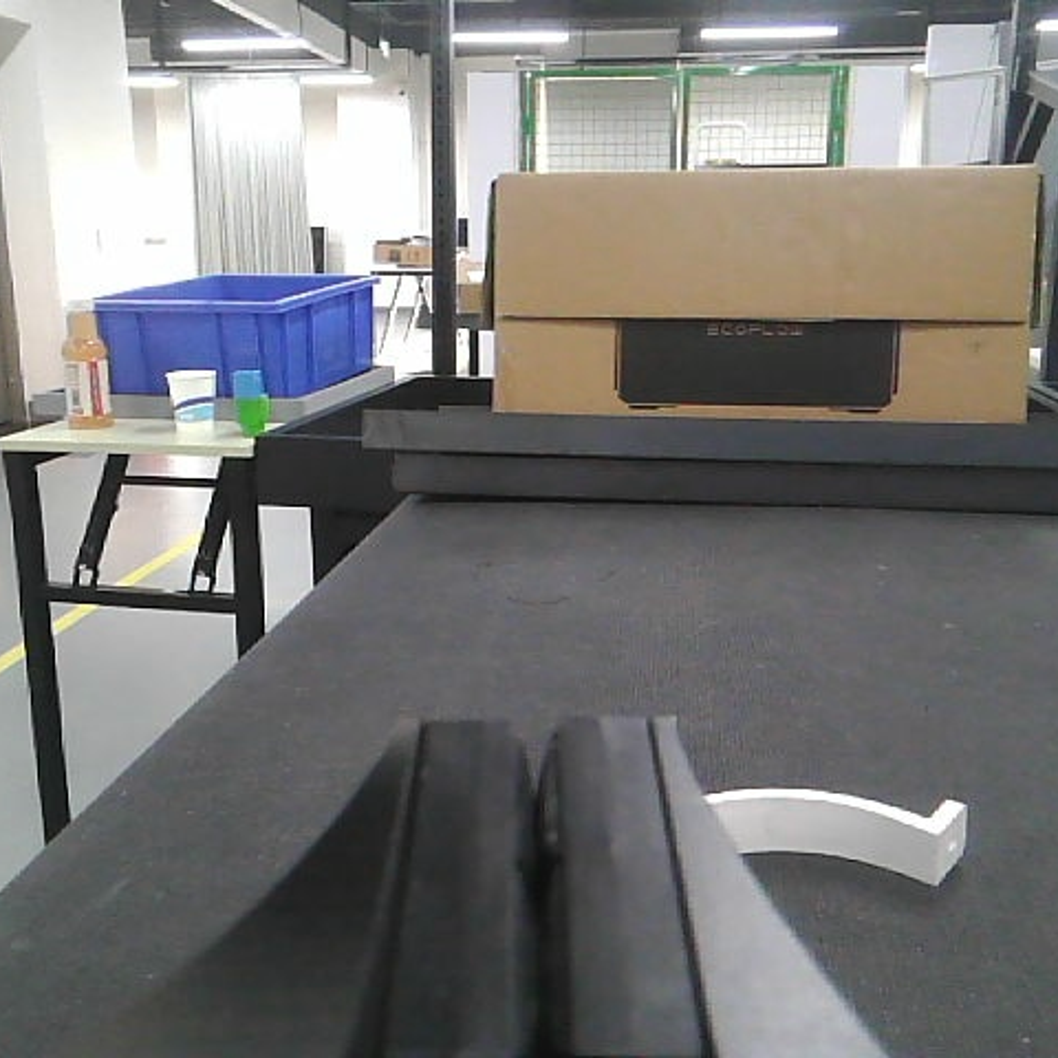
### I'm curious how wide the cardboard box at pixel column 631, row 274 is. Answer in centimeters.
22

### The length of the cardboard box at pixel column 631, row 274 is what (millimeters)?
458

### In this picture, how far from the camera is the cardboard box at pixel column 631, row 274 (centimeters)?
95

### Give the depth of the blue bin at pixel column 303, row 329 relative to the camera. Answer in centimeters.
164

